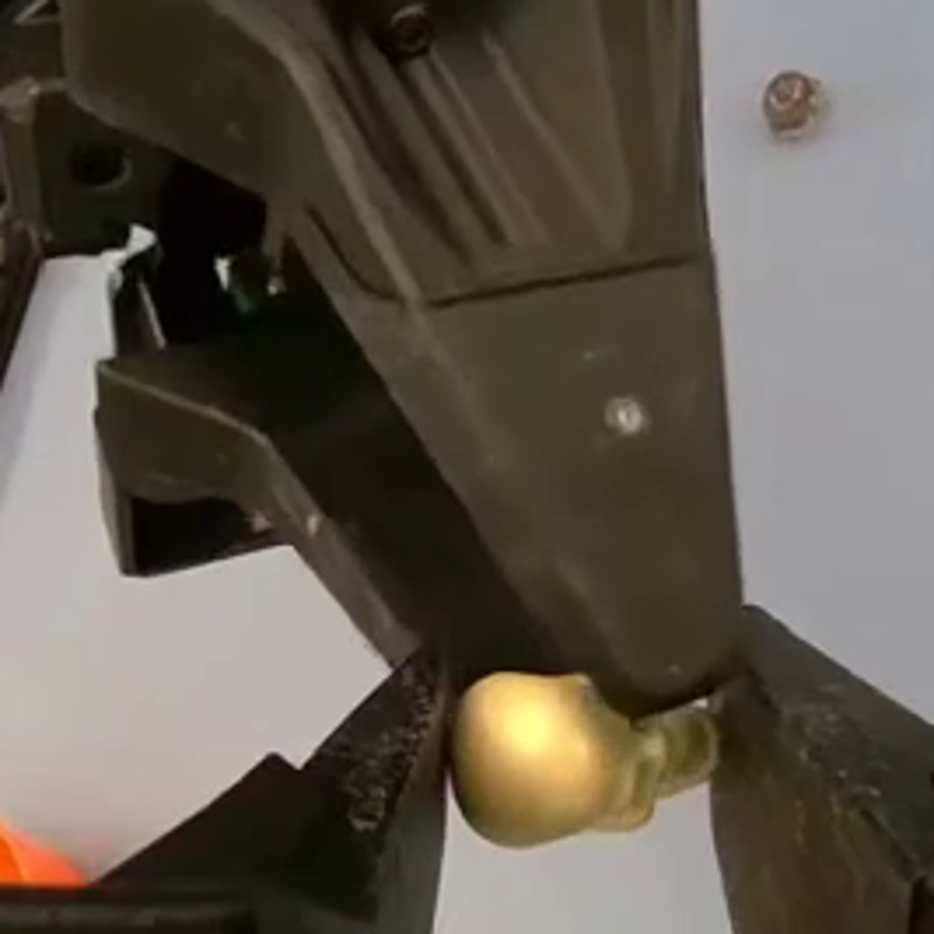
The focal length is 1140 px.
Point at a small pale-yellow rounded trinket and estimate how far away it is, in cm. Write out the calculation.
Position in the image: (536, 760)
Edges: (585, 676), (585, 834)
Size in pixels = 834 - 676 = 158 px
True size: about 1.4 cm
Distance = focal length * true size / size in pixels = 1140 * 1.4 / 158 = 10.1 cm
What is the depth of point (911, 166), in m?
0.35
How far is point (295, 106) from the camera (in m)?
0.10
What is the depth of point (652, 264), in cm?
10.2
